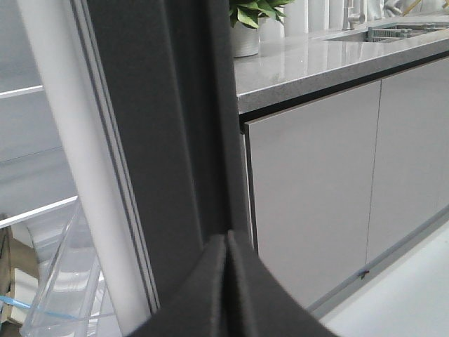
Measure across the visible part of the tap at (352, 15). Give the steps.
True size ≈ 8.3 cm
Opposite edges: (344, 15), (364, 15)
Size in pixels = 364 - 344 = 20 px
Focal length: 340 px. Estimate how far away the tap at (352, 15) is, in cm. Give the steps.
Distance from the camera = focal length · true size / size in pixels = 340 · 8.3 / 20 = 141.1 cm
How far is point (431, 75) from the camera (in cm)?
106.5
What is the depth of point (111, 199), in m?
0.170
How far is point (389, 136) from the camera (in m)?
1.048
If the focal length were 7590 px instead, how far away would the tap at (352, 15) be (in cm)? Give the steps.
Distance from the camera = focal length · true size / size in pixels = 7590 · 8.3 / 20 = 3149.9 cm
